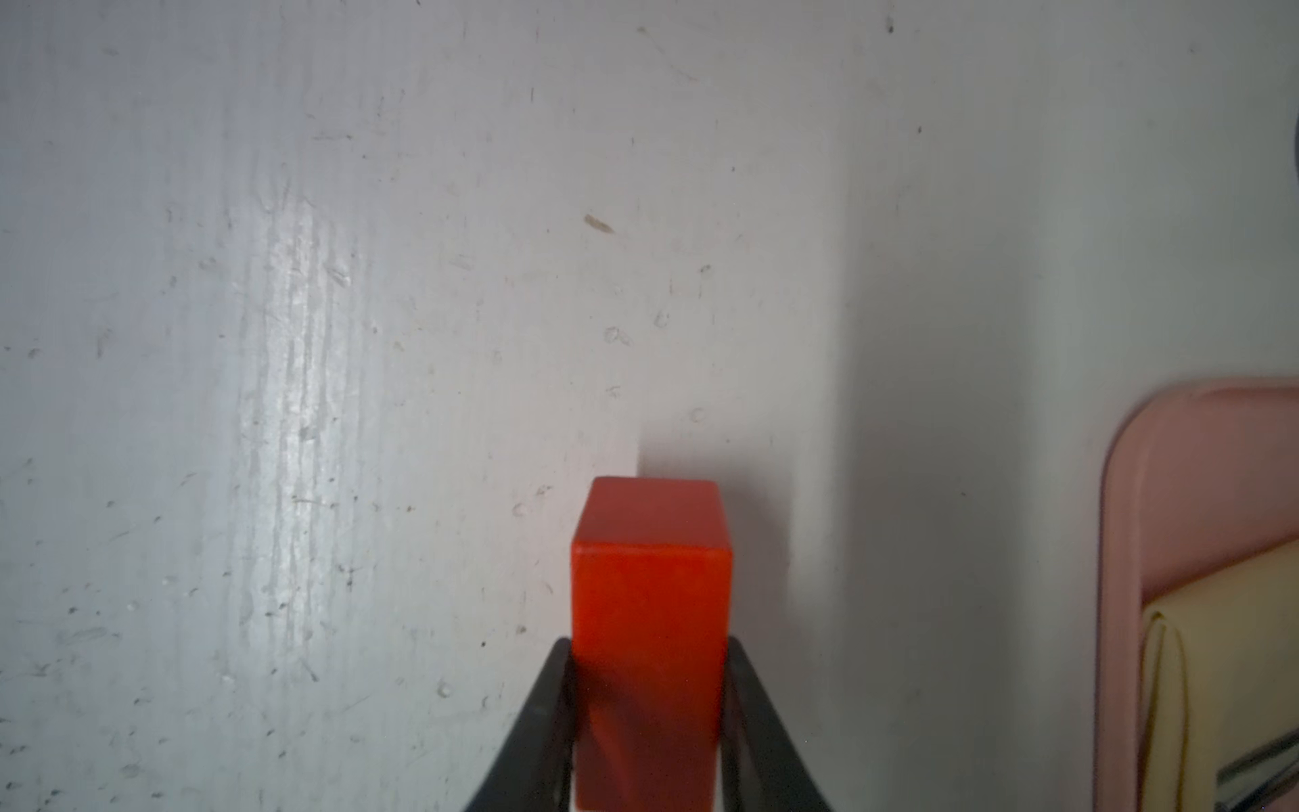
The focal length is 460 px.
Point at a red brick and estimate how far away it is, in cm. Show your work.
Position in the image: (649, 604)
Endpoints: (572, 644), (726, 644)
Apparent size = 726 - 572 = 154 px
Real size ≈ 2.8 cm
Depth = focal length · real size / apparent size = 460 · 2.8 / 154 = 8.4 cm
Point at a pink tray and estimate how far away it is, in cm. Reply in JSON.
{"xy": [1125, 563], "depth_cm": 14.1}
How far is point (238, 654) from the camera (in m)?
0.116
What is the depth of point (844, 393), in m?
0.137
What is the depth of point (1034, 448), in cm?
14.7
